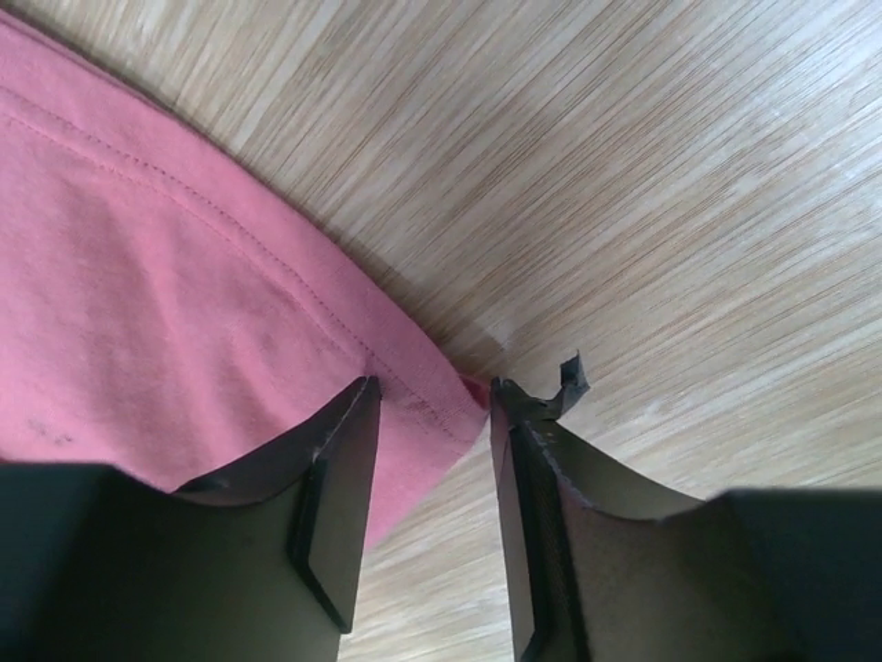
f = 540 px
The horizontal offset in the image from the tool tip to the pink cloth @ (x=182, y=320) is 7 cm left.
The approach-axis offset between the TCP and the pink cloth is 2 cm.
